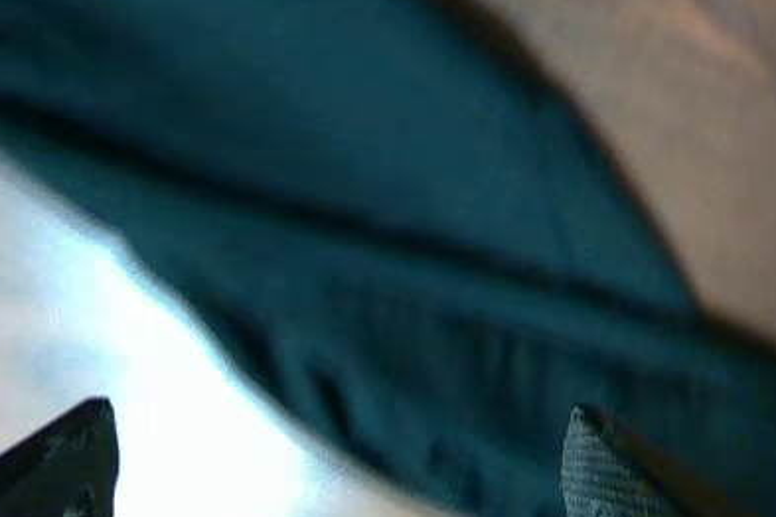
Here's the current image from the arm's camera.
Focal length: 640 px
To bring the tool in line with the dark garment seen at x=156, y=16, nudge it left.
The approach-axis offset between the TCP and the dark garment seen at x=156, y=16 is 10.8 centimeters.
